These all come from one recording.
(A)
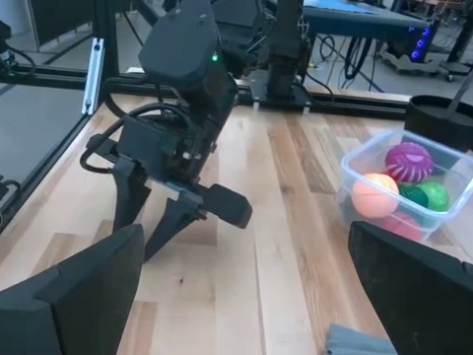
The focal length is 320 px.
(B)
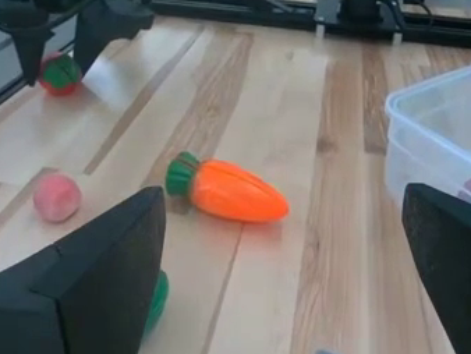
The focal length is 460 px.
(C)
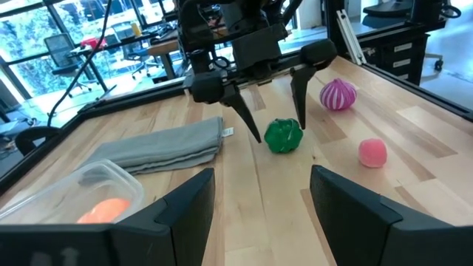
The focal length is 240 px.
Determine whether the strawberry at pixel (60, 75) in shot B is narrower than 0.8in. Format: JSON {"answer": false}
